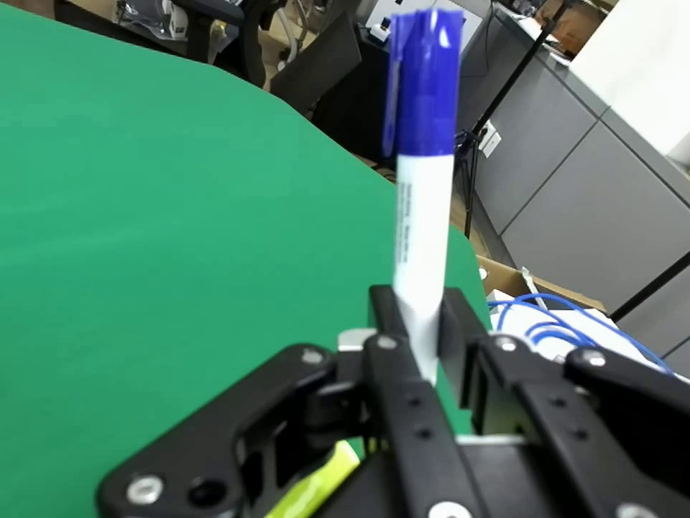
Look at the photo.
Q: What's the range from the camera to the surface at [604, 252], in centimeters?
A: 207.0
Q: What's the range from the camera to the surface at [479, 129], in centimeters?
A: 290.2
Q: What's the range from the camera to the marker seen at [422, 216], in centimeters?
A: 14.8
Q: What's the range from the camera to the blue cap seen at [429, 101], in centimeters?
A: 14.0
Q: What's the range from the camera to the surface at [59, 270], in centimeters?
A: 36.1
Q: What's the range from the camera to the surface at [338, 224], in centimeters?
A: 58.0
